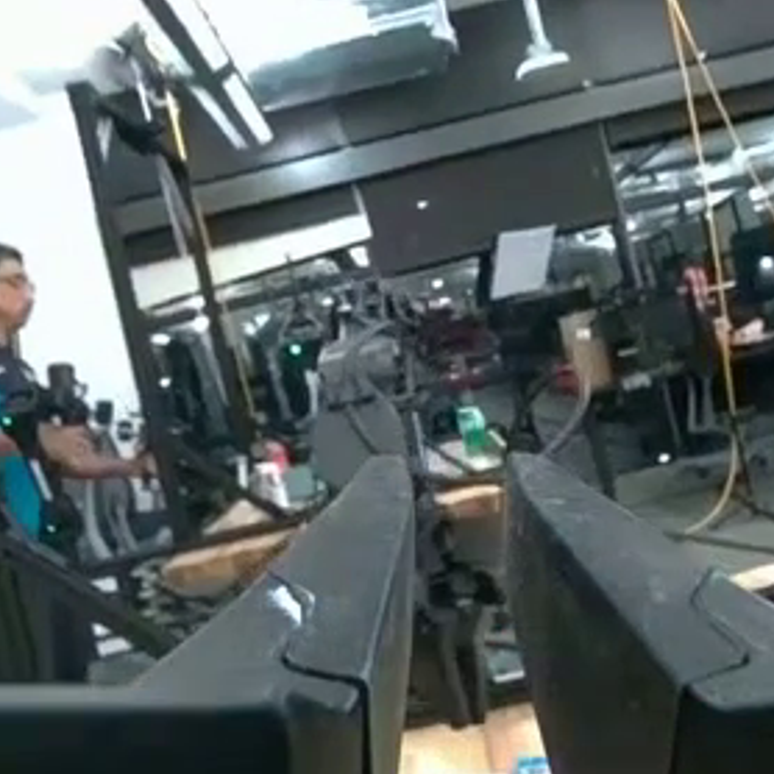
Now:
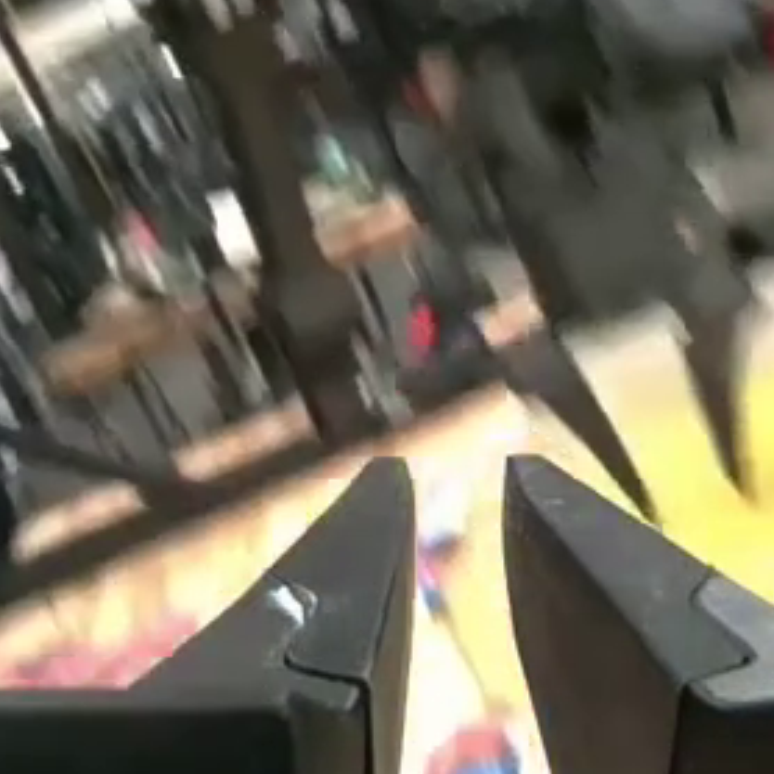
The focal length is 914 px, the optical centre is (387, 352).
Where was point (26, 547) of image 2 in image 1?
hidden
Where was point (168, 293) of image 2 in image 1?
[291, 508]
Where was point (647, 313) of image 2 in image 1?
out of view
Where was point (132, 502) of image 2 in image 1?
hidden
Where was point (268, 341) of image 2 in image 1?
hidden
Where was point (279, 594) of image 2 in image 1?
on the gripper
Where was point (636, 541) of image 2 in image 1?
on the gripper
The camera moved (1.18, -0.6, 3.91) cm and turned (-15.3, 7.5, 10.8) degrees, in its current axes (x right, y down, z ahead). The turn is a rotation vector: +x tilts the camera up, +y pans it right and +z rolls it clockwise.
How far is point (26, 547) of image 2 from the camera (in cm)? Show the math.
Same point in image 1: hidden, so can't triangulate
Estimated depth ≈ 81.1 cm
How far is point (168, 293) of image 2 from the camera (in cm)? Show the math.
Same point in image 1: (291, 508)
Lens distortion: small
Corrected for the turn = (291, 508) rotated by (15.3, -7.5, -10.8) degrees = (178, 291)
Parallax in x = 178 − 168 = 10 px
Pixels from centre = 178 − 387 = -209 px
Depth = (focal length × move right − pixels from centre × move ahead) ÷ parallax = (914 × 1.18 − (-209) × 3.91) ÷ 10 = (1078.52 − (-817.19)) ÷ 10 = 1895.71 ÷ 10 = 189.6 cm
